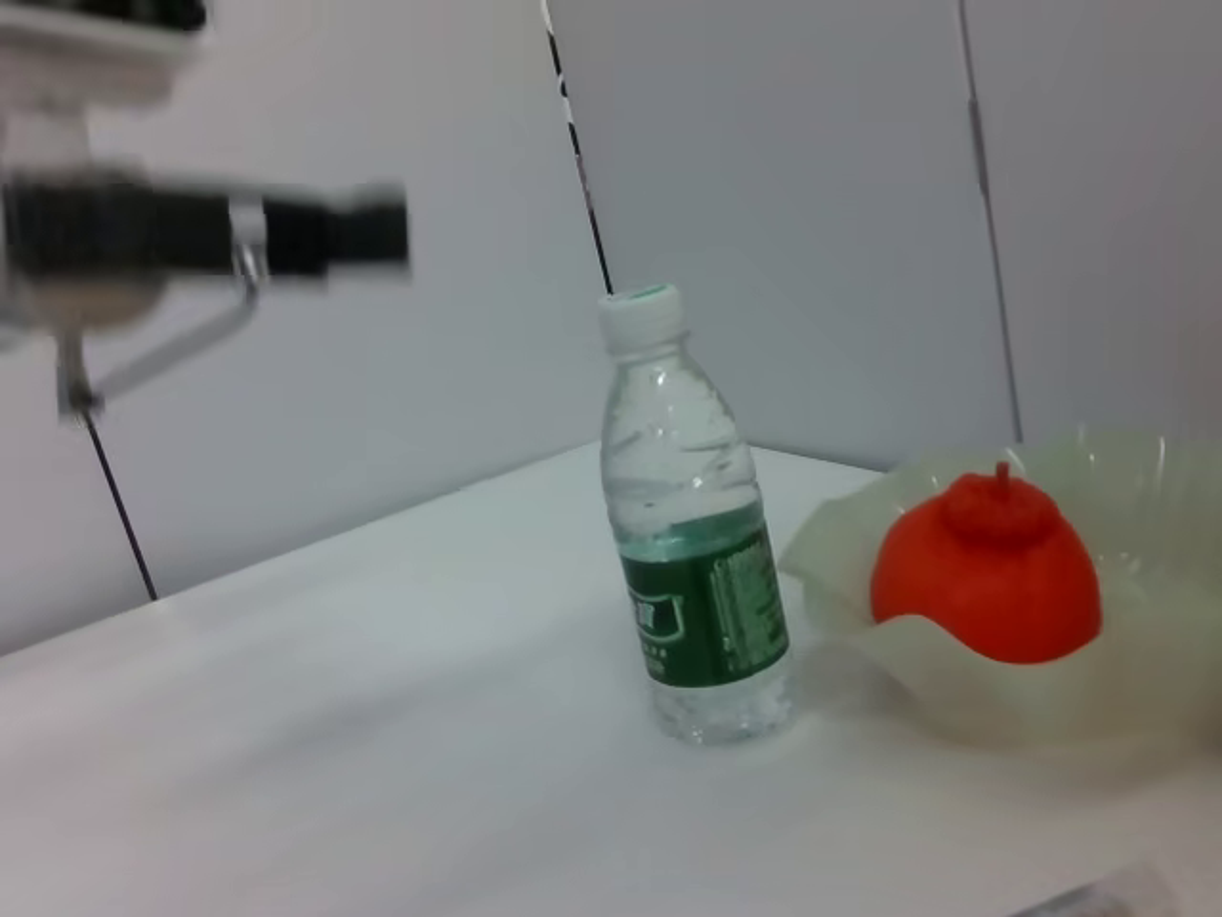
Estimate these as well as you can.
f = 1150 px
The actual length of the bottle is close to 176 mm.
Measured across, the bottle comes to 57 mm.
